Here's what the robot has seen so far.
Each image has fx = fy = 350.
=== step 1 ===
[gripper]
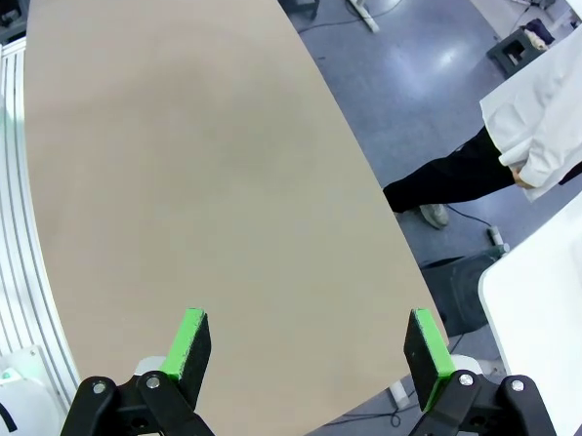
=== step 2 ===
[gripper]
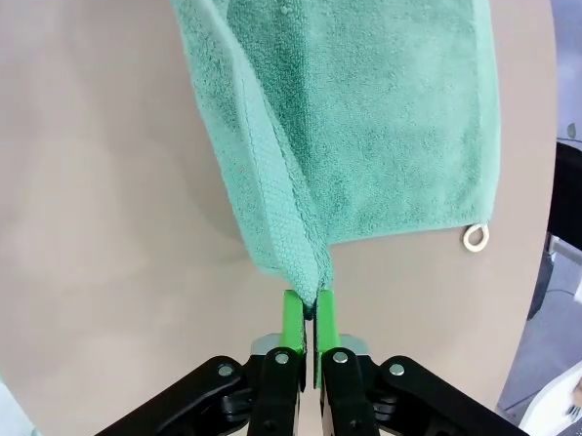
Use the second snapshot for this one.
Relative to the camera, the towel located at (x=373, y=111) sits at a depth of 23.6 cm.
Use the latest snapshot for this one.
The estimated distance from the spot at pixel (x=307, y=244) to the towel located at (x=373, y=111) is 14.4 cm.
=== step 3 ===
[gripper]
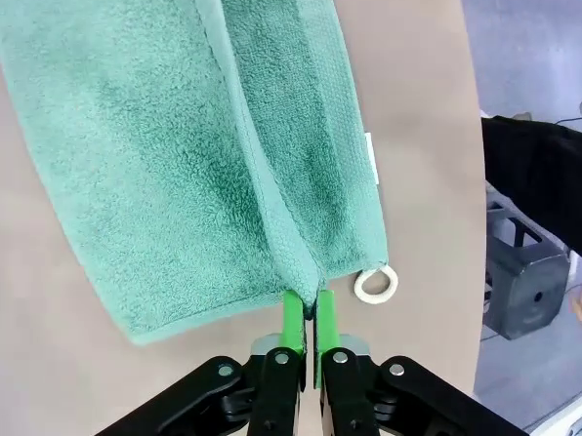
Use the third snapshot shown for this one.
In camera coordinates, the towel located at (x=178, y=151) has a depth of 17.6 cm.
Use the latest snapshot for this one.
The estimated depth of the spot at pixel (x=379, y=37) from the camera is 17.9 cm.
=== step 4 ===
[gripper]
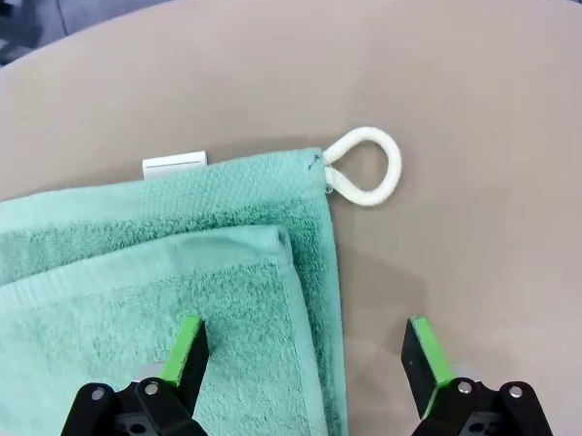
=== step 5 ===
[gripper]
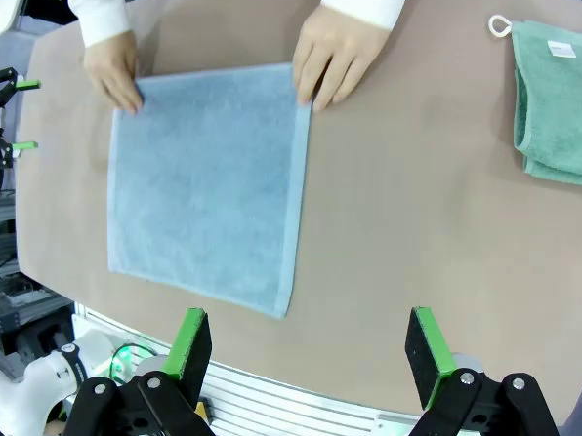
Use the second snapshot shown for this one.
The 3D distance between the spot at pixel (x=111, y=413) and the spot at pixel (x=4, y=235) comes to 19.9 cm.
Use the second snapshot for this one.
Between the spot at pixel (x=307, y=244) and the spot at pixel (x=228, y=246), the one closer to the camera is the spot at pixel (x=307, y=244).
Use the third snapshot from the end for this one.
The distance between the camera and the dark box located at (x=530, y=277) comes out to 80.8 cm.
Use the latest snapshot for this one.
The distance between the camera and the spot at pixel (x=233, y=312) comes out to 49.6 cm.
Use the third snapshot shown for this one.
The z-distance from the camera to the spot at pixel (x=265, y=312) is 21.8 cm.
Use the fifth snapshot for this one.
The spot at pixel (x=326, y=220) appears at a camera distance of 43.7 cm.
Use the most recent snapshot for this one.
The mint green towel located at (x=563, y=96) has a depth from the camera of 30.2 cm.
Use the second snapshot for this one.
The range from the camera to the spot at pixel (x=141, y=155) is 21.8 cm.
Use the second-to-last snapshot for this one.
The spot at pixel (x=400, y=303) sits 14.0 cm from the camera.
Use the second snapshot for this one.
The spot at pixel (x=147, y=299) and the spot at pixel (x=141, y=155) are 10.9 cm apart.
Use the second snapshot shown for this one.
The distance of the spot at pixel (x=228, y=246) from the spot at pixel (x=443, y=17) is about 23.8 cm.
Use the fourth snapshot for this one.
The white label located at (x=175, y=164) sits 14.5 cm from the camera.
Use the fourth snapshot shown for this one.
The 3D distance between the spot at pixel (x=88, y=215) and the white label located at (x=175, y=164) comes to 5.3 cm.
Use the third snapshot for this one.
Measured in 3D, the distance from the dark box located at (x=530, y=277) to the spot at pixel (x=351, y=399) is 97.3 cm.
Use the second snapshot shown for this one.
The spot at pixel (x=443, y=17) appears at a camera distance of 22.2 cm.
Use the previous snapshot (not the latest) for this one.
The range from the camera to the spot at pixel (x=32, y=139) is 15.8 cm.
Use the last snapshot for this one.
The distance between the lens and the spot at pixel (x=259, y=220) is 46.7 cm.
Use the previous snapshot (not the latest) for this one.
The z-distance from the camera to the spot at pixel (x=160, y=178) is 14.1 cm.
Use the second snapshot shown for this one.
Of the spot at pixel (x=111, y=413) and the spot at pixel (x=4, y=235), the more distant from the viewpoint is the spot at pixel (x=111, y=413).
